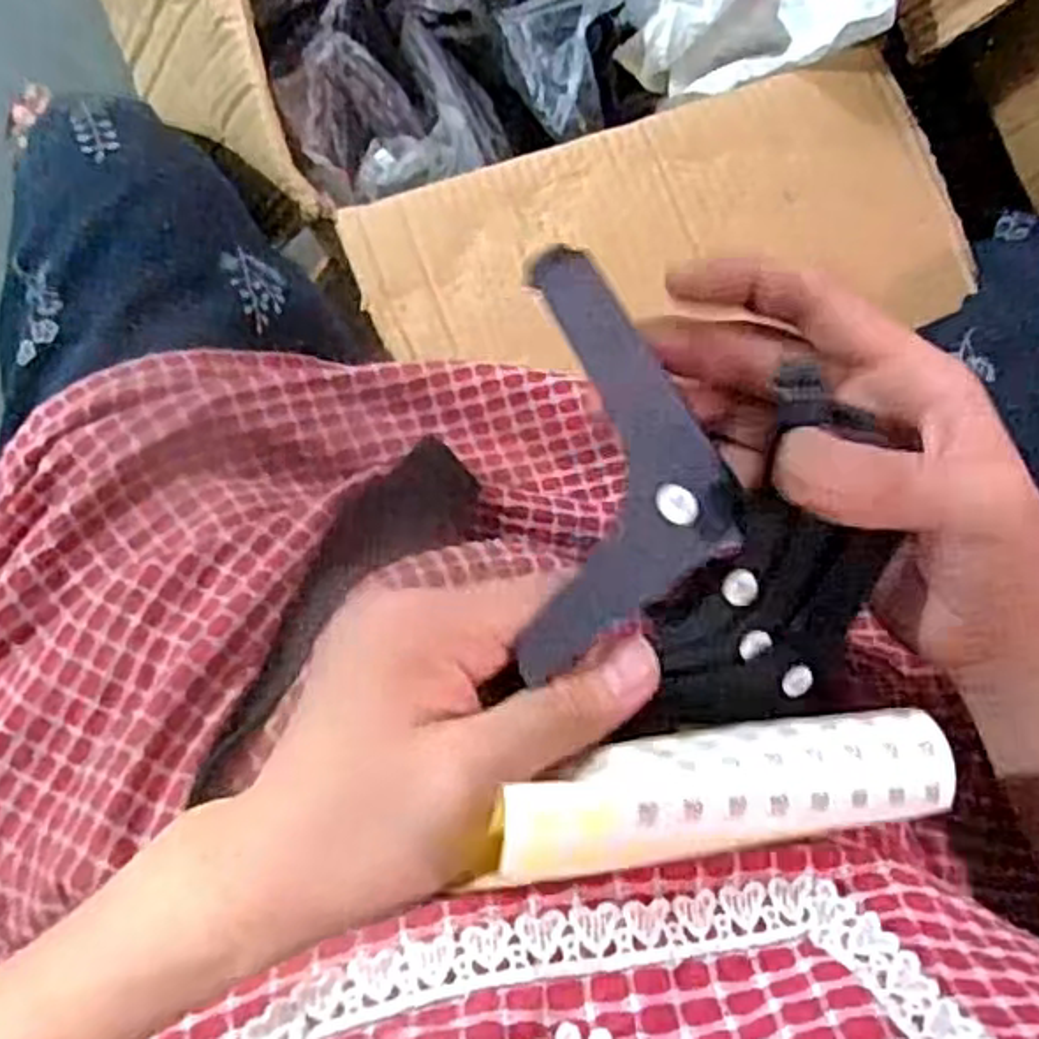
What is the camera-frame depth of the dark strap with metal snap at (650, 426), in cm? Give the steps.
Edges: (559, 244), (542, 685)
Actual size parallel to the image plane ≈ 12.4 cm
Size in the image = √((559 − 542)² + (685 − 244)²) = 441 px
Focal length ≈ 1020 px
Depth = focal length × actual size / size in the image = 1020 × 12.4 / 441 = 28.7 cm
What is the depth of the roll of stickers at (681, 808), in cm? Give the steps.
Edges: (492, 831), (952, 748)
Actual size parallel to the image plane ≈ 11.5 cm
Size in the image = √((952 − 492)² + (831 − 748)²) = 467 px
Depth = focal length × actual size / size in the image = 1020 × 11.5 / 467 = 25.1 cm
